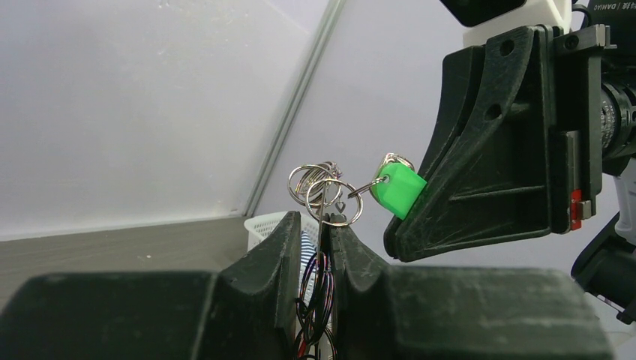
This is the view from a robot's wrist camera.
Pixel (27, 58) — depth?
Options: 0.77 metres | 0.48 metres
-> 0.48 metres
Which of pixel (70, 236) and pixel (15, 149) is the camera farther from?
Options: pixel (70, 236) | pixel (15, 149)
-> pixel (70, 236)
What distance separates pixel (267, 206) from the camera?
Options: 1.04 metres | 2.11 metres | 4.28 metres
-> 1.04 metres
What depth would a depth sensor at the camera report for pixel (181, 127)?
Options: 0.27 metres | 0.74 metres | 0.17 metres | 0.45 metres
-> 0.74 metres
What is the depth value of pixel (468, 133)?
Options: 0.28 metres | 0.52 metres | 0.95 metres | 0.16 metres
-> 0.16 metres
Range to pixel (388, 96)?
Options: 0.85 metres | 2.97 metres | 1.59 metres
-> 0.85 metres
